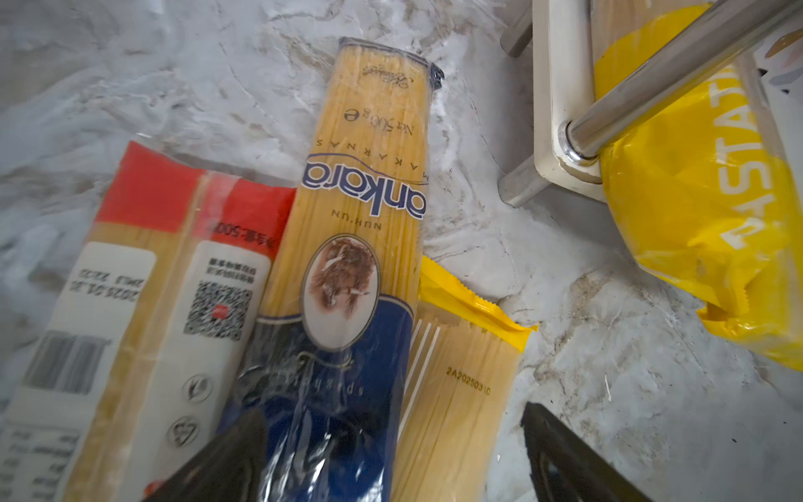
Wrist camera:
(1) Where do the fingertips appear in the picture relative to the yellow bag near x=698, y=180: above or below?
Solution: The fingertips appear below the yellow bag near x=698, y=180 in the picture.
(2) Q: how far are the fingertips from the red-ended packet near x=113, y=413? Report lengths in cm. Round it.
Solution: Looks like 11 cm.
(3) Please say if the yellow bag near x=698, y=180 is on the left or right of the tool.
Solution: For the yellow bag near x=698, y=180, it's right.
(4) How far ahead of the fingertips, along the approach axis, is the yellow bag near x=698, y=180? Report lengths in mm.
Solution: Estimated 73 mm.
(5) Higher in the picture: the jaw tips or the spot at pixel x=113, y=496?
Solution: The jaw tips are higher in the picture.
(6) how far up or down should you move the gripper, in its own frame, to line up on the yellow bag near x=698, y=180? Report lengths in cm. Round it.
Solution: The gripper should go 6 cm up.
